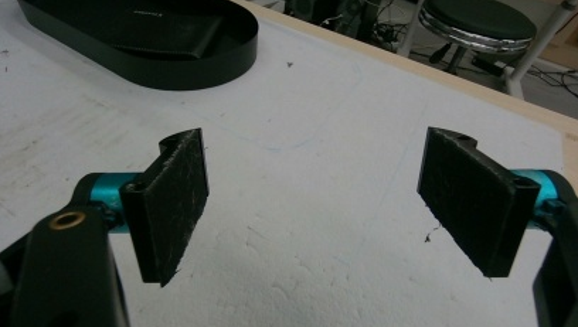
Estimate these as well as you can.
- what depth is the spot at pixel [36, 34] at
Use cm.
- 31.9 cm
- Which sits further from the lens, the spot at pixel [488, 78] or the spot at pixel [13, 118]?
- the spot at pixel [488, 78]
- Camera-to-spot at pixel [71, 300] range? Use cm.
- 4.8 cm
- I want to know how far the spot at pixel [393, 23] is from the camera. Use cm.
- 196.4 cm
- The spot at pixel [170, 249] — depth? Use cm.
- 8.4 cm
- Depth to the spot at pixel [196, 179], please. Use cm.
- 10.4 cm
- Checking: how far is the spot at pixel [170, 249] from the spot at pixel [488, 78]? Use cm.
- 206.2 cm
